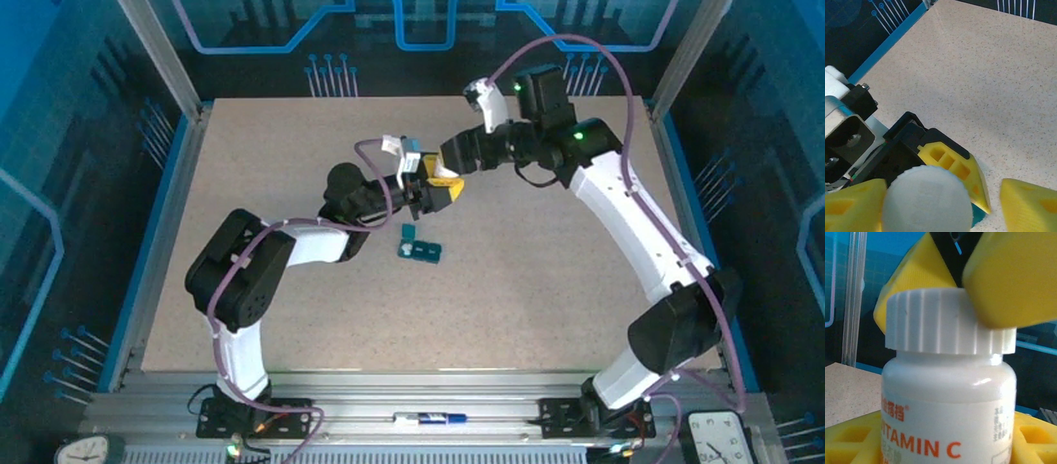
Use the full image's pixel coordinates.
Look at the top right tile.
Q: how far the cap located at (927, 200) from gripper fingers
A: 13 mm
